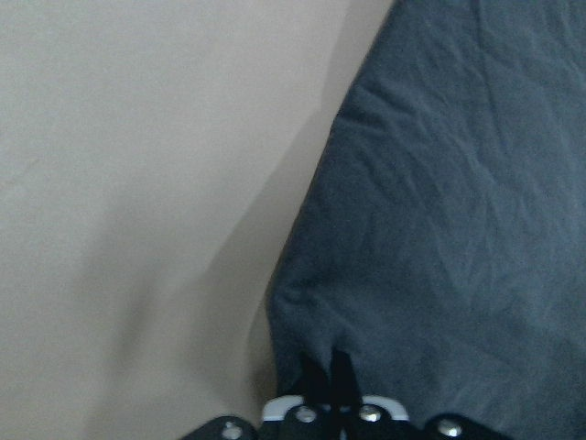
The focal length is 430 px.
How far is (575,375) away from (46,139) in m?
0.304

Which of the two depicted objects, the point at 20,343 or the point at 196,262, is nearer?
the point at 20,343

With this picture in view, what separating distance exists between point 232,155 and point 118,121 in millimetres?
41

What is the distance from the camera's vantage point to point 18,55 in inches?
5.00

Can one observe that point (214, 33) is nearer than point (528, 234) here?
Yes

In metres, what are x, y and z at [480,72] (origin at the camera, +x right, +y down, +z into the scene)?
(0.098, -0.079, 0.223)

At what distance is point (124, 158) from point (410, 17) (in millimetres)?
150

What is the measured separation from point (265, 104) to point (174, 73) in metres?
0.036

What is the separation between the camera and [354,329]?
17.8cm

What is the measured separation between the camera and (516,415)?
0.236 metres

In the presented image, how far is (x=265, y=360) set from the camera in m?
0.161

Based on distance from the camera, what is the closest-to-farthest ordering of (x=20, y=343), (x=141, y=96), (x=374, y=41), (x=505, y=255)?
(x=20, y=343) → (x=141, y=96) → (x=374, y=41) → (x=505, y=255)

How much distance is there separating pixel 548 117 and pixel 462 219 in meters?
0.092

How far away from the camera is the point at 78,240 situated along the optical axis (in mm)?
132

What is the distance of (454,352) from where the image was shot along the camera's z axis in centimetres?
21.2

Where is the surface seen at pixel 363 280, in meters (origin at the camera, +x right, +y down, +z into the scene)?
(0.030, 0.025, 0.184)

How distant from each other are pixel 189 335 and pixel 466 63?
18.8 cm

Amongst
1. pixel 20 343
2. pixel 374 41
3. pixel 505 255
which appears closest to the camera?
pixel 20 343

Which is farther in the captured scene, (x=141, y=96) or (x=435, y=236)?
(x=435, y=236)

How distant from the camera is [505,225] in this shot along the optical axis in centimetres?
23.2

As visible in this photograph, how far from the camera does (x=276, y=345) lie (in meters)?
0.160

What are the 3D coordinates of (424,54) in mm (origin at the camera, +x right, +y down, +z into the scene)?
(64, -82, 207)

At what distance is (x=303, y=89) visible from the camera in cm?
17.9
